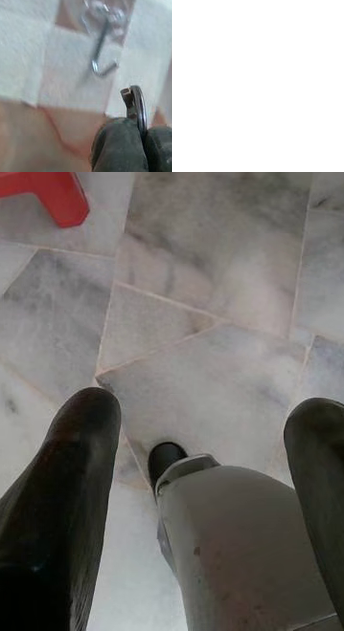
What depth does the camera see the spot at pixel <108, 113> at? Give it in m.
0.144
Which one is less deep in the scene, the spot at pixel <106, 35> or the spot at pixel <158, 76>?
spot at pixel <106, 35>
Where along the depth axis is the spot at pixel <101, 133>, counting from the camera? Give it in m.
0.097
Is the separation between the spot at pixel <154, 39> and the camera under 0.24 metres?
Yes.
